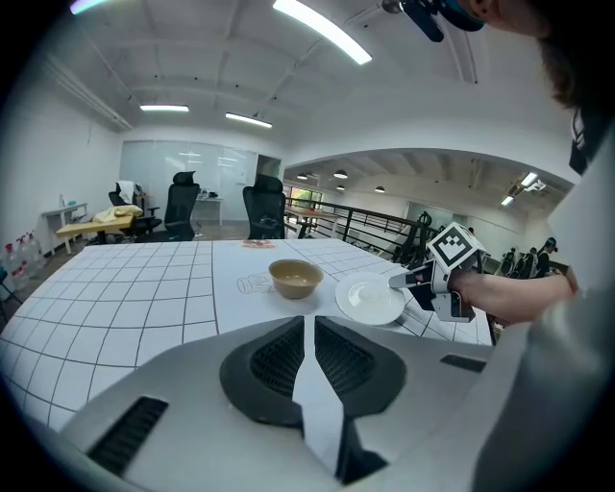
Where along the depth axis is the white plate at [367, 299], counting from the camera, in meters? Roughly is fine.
0.3 metres.
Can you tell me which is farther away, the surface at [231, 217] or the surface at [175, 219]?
The surface at [231, 217].
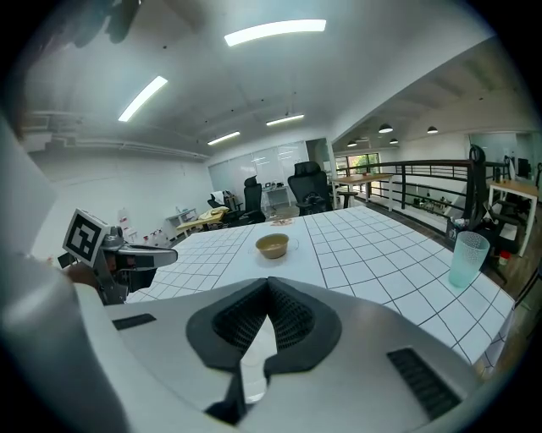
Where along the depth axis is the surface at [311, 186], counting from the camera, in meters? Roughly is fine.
1.5 metres.
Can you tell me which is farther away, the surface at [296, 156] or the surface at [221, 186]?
The surface at [221, 186].
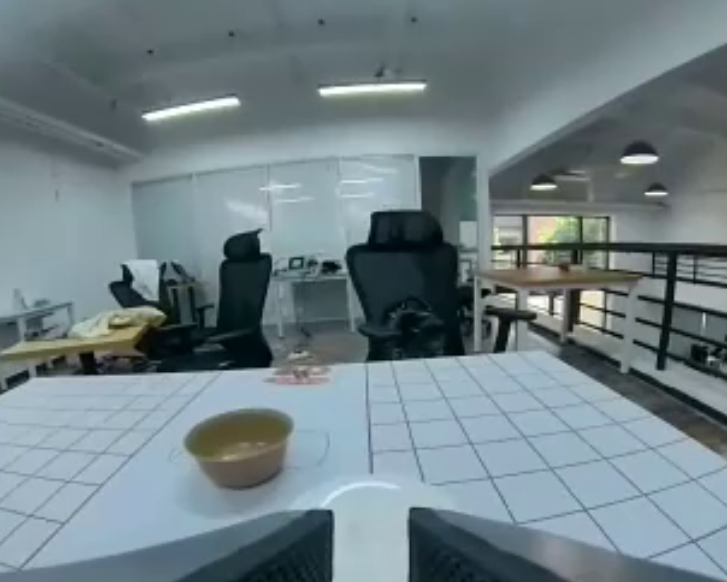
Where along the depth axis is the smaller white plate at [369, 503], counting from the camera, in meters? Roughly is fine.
0.3 metres.
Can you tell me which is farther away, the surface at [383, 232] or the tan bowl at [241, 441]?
The surface at [383, 232].
